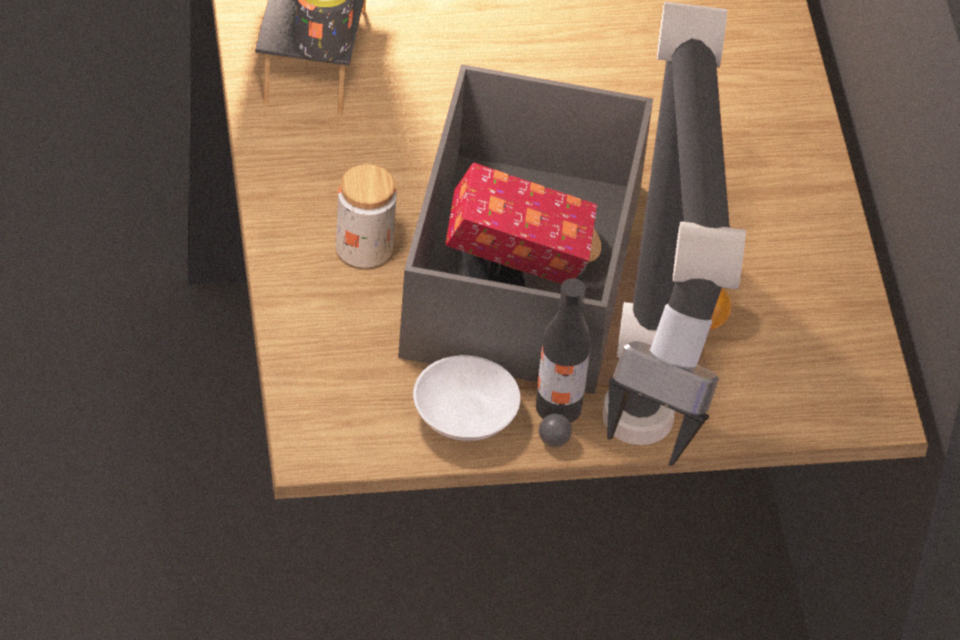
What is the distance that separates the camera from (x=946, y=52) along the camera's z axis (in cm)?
474.9

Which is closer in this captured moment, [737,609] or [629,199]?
[629,199]

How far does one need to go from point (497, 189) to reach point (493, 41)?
542 millimetres

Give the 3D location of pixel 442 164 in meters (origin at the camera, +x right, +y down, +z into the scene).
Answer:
(-0.049, -0.203, 4.939)

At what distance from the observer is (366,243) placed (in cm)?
495.8

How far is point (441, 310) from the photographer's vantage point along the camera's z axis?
15.802 feet

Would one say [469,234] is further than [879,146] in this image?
No

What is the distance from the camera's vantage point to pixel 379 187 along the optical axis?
16.150ft

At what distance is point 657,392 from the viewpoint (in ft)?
14.331

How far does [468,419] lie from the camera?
4.831 meters

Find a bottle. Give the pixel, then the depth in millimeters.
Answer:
(565, 356), 4742 millimeters

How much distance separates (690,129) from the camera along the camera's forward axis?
173.39 inches

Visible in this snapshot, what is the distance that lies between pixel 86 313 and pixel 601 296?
1346mm

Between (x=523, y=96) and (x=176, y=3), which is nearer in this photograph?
(x=523, y=96)

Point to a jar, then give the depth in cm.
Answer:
(366,216), 491.9 cm

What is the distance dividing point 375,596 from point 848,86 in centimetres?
110.6

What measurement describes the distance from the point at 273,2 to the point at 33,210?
3.922ft

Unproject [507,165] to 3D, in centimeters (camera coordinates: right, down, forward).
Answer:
(3.7, -21.0, 513.7)

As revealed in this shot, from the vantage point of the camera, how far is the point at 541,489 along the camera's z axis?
19.348 feet
